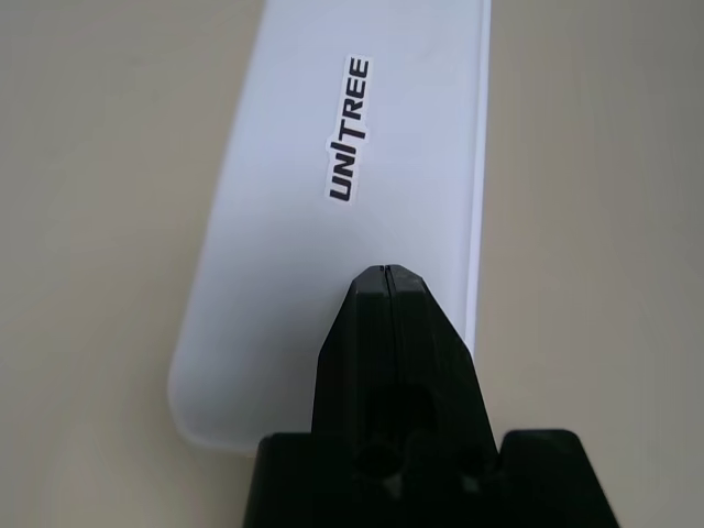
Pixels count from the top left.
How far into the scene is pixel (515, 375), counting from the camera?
Maybe 15.6cm.
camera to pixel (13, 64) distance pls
Somewhere near 20.1cm.
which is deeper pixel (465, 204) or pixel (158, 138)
That's pixel (158, 138).
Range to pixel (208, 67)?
20.3cm from the camera.
